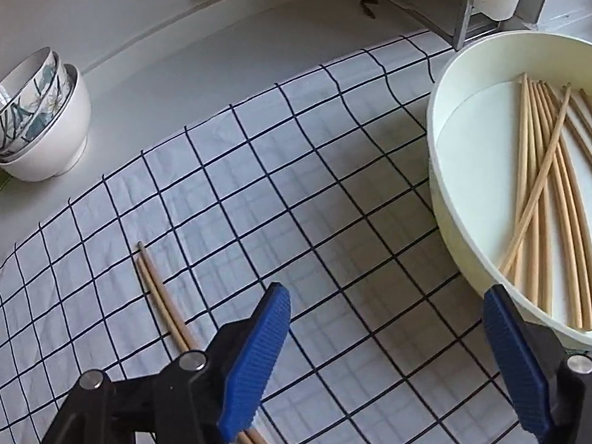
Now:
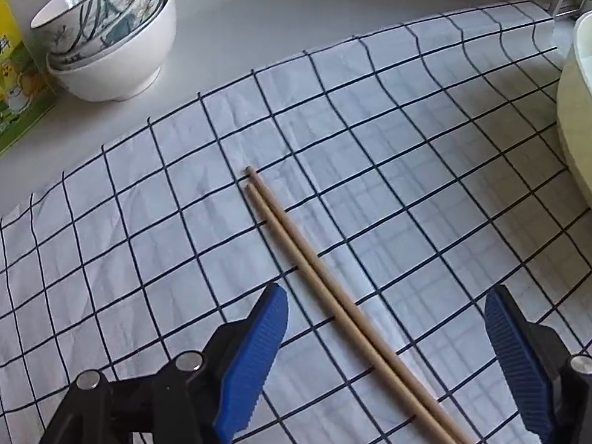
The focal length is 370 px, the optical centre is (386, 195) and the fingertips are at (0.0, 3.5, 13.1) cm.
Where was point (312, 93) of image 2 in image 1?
[191, 169]
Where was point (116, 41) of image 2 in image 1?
[35, 136]
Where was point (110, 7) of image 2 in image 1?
[22, 112]
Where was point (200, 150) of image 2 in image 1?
[106, 227]
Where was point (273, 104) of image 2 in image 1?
[159, 182]
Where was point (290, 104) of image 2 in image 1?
[173, 180]
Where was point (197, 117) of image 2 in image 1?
[102, 197]
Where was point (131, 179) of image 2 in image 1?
[60, 252]
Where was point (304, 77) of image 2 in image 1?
[183, 154]
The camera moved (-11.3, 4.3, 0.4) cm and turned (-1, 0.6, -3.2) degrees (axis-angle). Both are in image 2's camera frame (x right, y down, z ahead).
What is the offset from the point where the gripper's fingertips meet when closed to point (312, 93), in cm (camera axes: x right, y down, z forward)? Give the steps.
Same point in image 1: (191, 169)
Lens distortion: too large to triangulate
Estimated depth ≈ 28.5 cm
Right of the camera ≈ -5.9 cm
Down from the camera ≈ -8.2 cm
From the fingertips = (right, down, depth) - fingertips = (-5.9, -8.2, 28.5) - (0.0, 3.5, 13.1) = (-5.9, -11.7, 15.4) cm
If I closed now, would that point be between the fingertips? no
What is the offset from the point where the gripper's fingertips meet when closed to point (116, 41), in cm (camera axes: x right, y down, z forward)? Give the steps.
Same point in image 1: (35, 136)
Lens distortion: too large to triangulate
Estimated depth ≈ 20.9 cm
Right of the camera ≈ -20.7 cm
Down from the camera ≈ -11.8 cm
From the fingertips = (right, down, depth) - fingertips = (-20.7, -11.8, 20.9) - (0.0, 3.5, 13.1) = (-20.7, -15.3, 7.8) cm
If I closed now, would that point be between the fingertips? no
